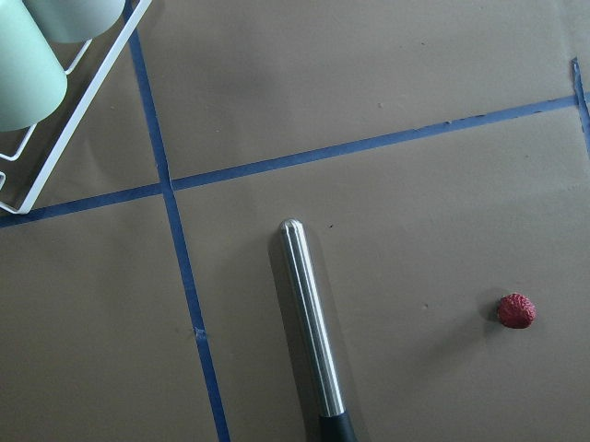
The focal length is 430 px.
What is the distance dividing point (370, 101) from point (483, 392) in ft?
0.951

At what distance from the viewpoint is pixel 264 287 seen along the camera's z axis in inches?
15.12

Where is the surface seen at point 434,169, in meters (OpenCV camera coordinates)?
(0.129, -0.050, 0.399)

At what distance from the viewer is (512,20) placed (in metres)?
0.408

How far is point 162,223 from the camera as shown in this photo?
37.8 cm

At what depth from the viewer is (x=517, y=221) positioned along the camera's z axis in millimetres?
404

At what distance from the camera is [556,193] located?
40.7 cm

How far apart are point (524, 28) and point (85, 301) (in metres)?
0.477

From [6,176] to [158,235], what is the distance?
5.41 inches

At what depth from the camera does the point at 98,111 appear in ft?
1.233

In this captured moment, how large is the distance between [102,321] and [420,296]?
0.932 ft

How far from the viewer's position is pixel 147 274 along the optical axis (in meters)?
0.376

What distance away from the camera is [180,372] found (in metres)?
0.376

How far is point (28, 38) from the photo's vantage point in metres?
0.254

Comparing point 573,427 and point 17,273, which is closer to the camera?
point 17,273

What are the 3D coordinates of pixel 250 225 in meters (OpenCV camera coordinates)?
(-0.040, 0.001, 0.384)

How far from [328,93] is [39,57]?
229mm

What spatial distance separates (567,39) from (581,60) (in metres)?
0.025

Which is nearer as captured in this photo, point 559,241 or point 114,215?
point 114,215

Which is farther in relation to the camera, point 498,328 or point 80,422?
point 498,328

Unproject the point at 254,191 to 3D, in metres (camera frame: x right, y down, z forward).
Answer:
(-0.036, -0.029, 0.385)
